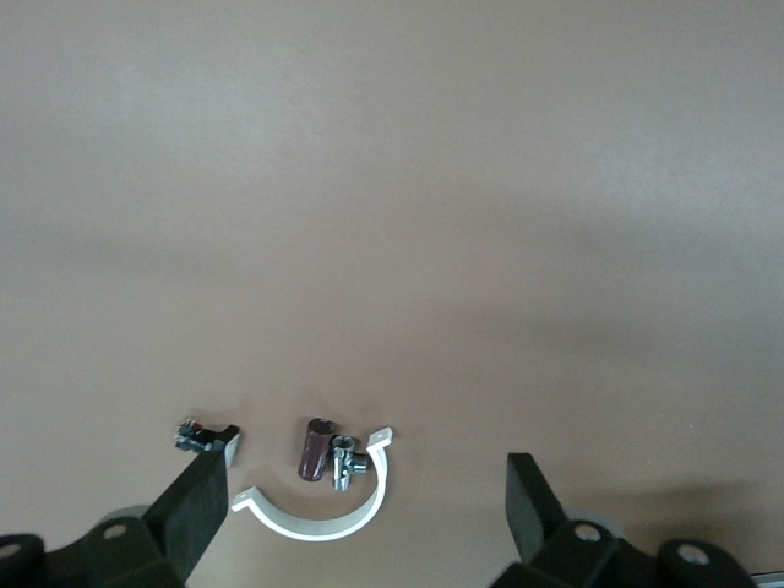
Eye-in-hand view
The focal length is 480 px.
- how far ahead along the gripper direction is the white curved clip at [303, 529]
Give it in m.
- 0.36m
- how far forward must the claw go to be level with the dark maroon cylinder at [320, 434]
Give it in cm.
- 32cm
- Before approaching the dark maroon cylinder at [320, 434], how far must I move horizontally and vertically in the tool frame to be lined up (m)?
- left 0.07m, down 0.11m
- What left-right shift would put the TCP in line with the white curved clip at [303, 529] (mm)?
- left 96mm
